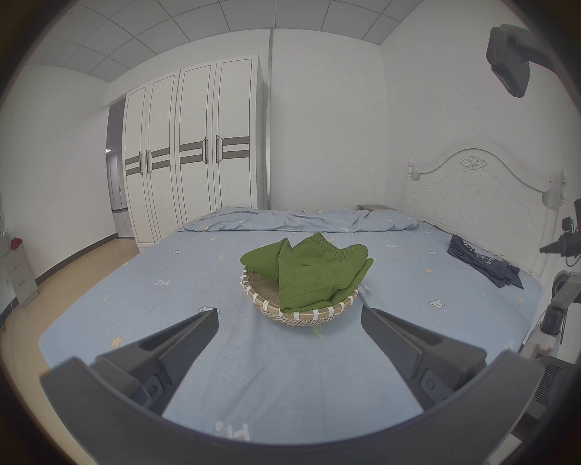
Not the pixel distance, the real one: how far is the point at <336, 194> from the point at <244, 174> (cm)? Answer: Straight line: 113.9 centimeters.
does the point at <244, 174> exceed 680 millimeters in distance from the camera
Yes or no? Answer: yes
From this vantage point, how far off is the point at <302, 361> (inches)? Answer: I'd say 8.8 inches.
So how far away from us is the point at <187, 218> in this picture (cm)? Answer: It's roughly 140.9 centimeters from the lens.
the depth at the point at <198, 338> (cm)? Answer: About 6.6 centimeters from the camera.
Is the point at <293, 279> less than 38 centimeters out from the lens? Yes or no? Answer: yes
